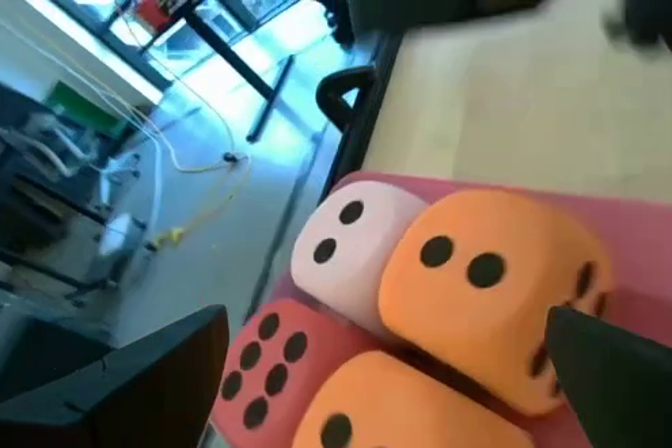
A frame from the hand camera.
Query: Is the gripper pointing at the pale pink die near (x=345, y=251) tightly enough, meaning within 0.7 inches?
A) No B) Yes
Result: A) No
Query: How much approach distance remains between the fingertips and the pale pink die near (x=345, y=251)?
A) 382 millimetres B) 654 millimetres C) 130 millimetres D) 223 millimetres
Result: C) 130 millimetres
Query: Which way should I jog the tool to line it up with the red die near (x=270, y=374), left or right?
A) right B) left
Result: B) left
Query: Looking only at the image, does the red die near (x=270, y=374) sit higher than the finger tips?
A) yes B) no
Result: B) no
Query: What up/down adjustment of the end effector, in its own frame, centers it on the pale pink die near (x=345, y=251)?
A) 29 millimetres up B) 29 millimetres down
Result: B) 29 millimetres down
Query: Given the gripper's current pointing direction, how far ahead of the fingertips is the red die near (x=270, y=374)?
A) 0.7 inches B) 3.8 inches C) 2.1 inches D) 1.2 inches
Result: B) 3.8 inches
